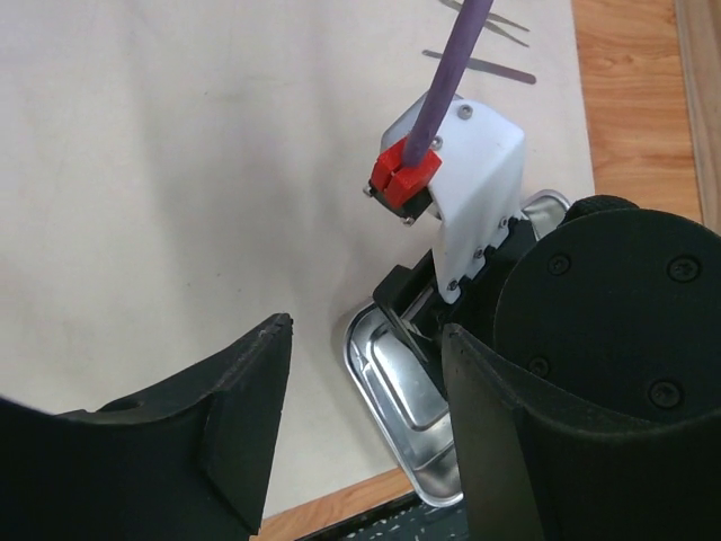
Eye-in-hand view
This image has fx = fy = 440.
Give me the direct distance from pixel <683, 328> to pixel <165, 246>. (Unit: cm)
Answer: 27.3
Give me the direct distance from pixel <181, 506> to the tray @ <406, 411>. (Unit: cm)
Answer: 29.6
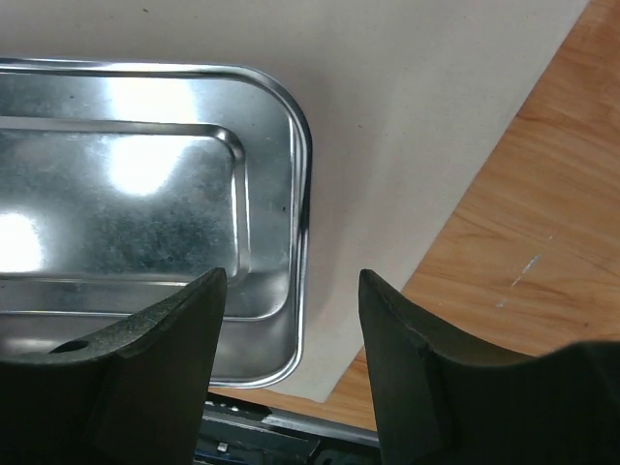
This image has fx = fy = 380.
Give me the direct distance from pixel <586, 201> to the tray @ <116, 214>. (Unit: cm)
Answer: 25.3
Give me the direct distance from pixel <39, 327> to pixel <75, 156>. (Unit: cm)
Answer: 11.2
